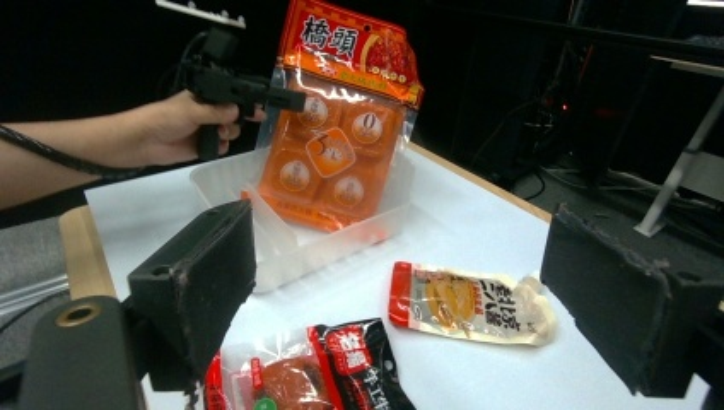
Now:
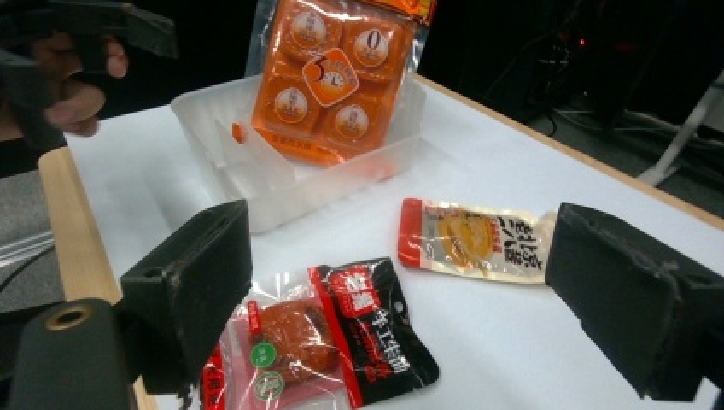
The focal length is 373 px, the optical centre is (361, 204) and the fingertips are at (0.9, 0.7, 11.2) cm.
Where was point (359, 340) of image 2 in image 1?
[352, 397]
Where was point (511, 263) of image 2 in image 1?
[491, 325]
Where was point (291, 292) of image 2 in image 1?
[290, 350]
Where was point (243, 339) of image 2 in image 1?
[246, 394]
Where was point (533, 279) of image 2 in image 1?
[512, 340]
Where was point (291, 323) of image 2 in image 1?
[290, 380]
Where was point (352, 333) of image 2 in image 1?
[345, 390]
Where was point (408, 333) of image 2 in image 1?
[397, 391]
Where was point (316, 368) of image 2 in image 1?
out of view
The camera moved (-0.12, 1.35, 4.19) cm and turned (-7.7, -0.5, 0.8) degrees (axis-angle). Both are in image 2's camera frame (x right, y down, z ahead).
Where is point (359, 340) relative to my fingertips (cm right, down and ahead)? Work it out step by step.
In image 1: (352, 397)
Lens distortion: small
Without the rotation = (352, 397) rotated by (7.7, 0.5, -0.8) degrees = (358, 337)
Shift in y = 337 - 340 = -3 px, too small to triangulate
Estimated depth ~ 26.2 cm
Right of the camera = (x - centre x) * depth / focal length = (359 - 361) * 26.2 / 373 = -0.1 cm
Down from the camera = (y - centre y) * depth / focal length = (340 - 204) * 26.2 / 373 = 9.6 cm
From the fingertips = (right, down, depth) - fingertips = (-0.1, 9.6, 26.2) - (0.9, 0.7, 11.2) = (-1.0, 8.9, 15.0) cm
If I closed now, would that point be between the fingertips? no
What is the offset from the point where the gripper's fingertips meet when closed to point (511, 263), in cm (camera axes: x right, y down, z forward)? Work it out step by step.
In image 1: (491, 325)
Lens distortion: small
Without the rotation = (491, 325) rotated by (7.7, 0.5, -0.8) degrees = (492, 270)
Shift in x = 492 - 511 = -19 px
Pixels from centre = 492 - 361 = 131 px
Depth = (focal length * move right - pixels from centre * move ahead) / shift = (373 * (-0.12) - 131 * 4.19) / (-19) = (-44.76 - 548.89) / (-19) = -593.65 / (-19) = 31.2 cm
Right of the camera = (x - centre x) * depth / focal length = (511 - 361) * 31.2 / 373 = 12.5 cm
Down from the camera = (y - centre y) * depth / focal length = (263 - 204) * 31.2 / 373 = 4.9 cm
From the fingertips = (right, down, depth) - fingertips = (12.5, 4.9, 31.2) - (0.9, 0.7, 11.2) = (11.6, 4.2, 20.0) cm
If I closed now, would that point be between the fingertips? no
